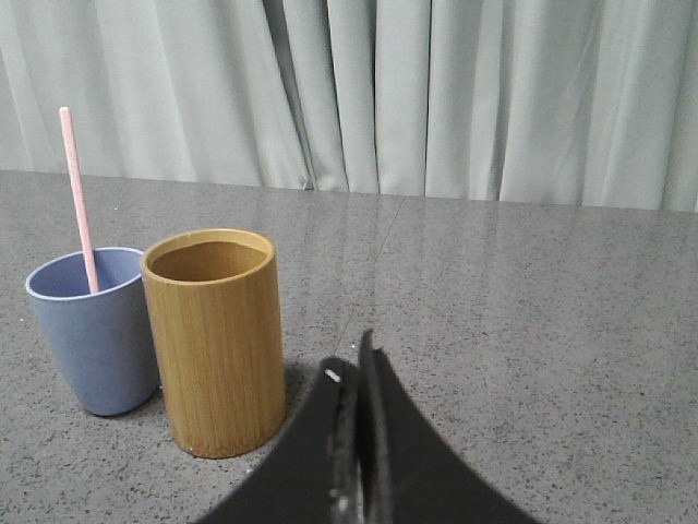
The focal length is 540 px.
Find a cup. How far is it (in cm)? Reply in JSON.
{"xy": [98, 332], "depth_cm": 35.1}
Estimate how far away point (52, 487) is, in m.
0.334
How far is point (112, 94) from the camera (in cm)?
87.8
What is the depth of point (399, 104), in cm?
76.6
